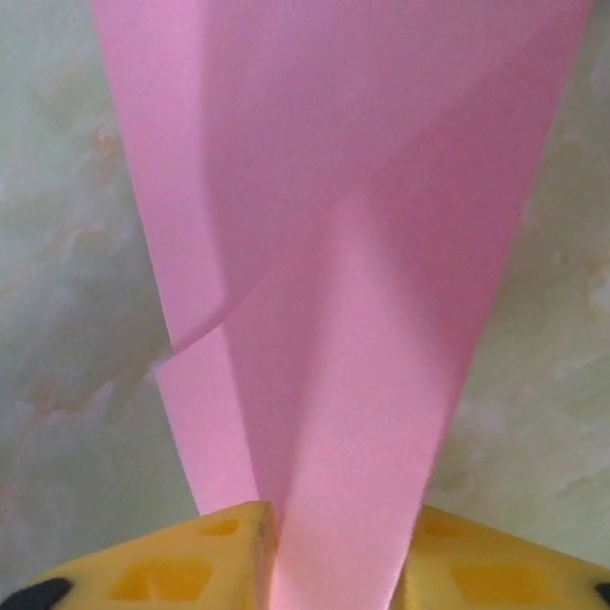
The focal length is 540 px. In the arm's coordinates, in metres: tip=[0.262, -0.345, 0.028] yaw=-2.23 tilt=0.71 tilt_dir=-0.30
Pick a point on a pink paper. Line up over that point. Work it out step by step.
Pink paper: at (333, 156)
Spot straight below the gripper: (348, 485)
Error right in the picture: about -0.002 m
Error up in the picture: about 0.067 m
Picture right, in the arm's axes = (cos(yaw), sin(yaw)) = (cos(-2.23), sin(-2.23)) = (-0.612, -0.790)
Picture up, in the arm's axes = (-sin(yaw), cos(yaw)) = (0.790, -0.612)
Move = error right * picture right + error up * picture up = -0.002 * (-0.612, -0.790) + 0.067 * (0.790, -0.612) = (0.054, -0.039) m
Goal = tip + move = (0.262, -0.345) + (0.054, -0.039) = (0.316, -0.384) m
Distance to move = sqrt(0.054^2 + (-0.039)^2) = 0.067 m
Lined up before the move (within 0.02 m)? 0.067 >= 0.02, so no
